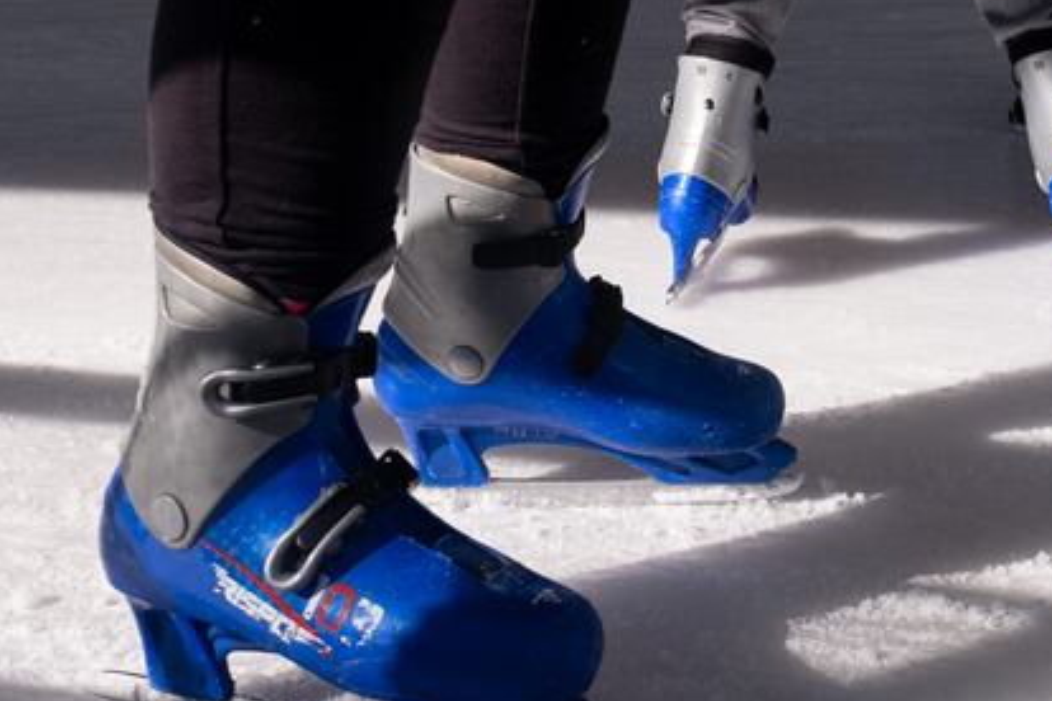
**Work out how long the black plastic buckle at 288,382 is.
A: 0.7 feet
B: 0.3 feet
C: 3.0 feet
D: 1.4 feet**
B

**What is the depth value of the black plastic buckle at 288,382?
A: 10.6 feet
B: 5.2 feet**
B

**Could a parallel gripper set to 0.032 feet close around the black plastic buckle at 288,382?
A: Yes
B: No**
B

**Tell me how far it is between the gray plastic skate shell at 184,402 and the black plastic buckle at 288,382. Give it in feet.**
0.2 feet

